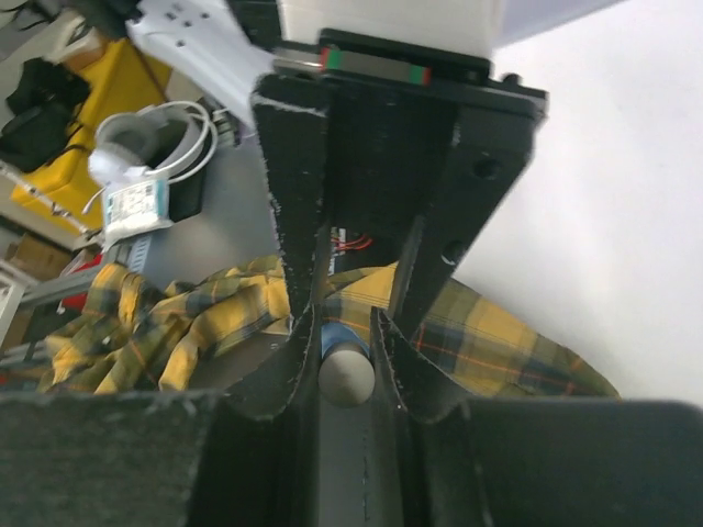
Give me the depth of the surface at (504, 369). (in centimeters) The depth is 36.2 cm.
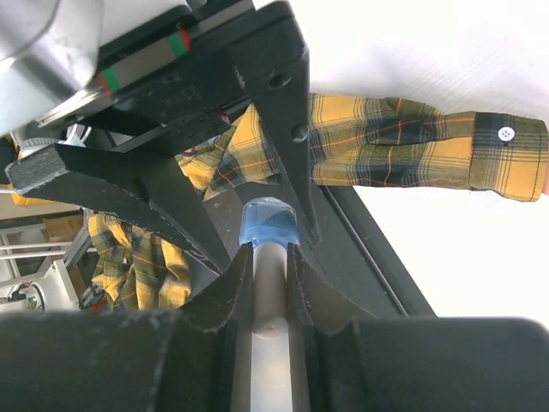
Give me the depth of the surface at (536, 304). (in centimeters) The depth is 32.7 cm.
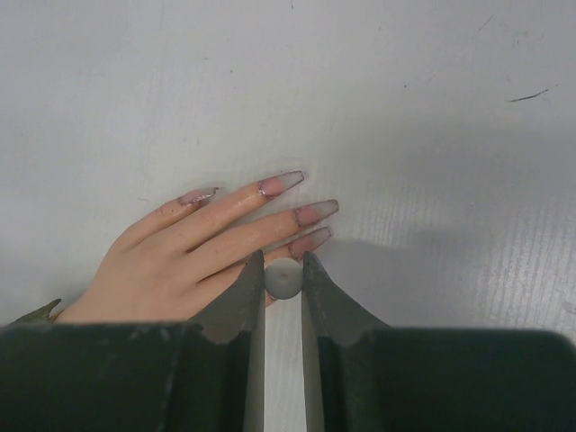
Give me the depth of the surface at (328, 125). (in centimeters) The depth is 19.0 cm.
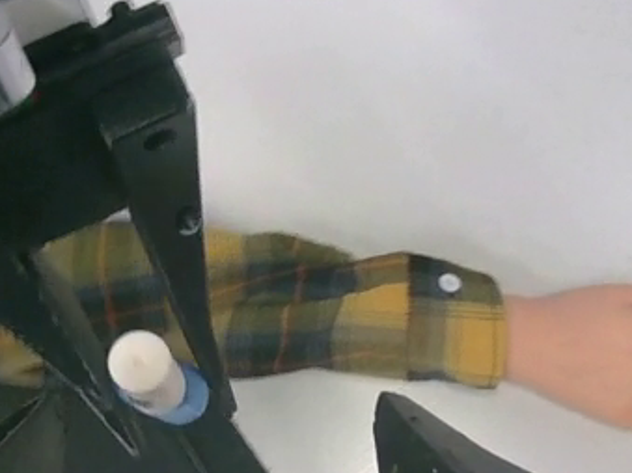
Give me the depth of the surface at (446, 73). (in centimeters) The depth is 55.6 cm.
